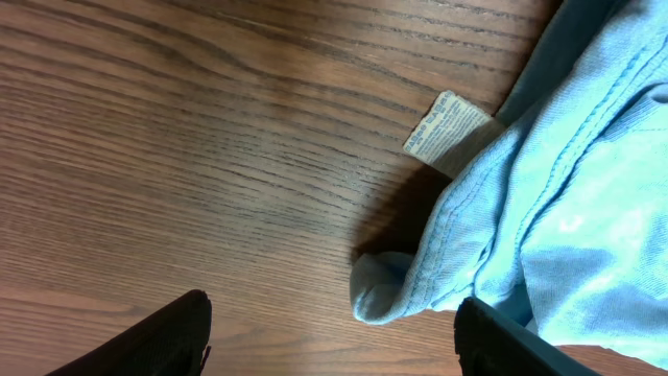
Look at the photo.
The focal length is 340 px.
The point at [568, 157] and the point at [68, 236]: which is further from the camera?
The point at [68, 236].

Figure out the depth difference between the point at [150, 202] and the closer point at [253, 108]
1.0 inches.

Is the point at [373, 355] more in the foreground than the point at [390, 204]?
No.

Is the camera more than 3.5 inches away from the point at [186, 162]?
Yes.

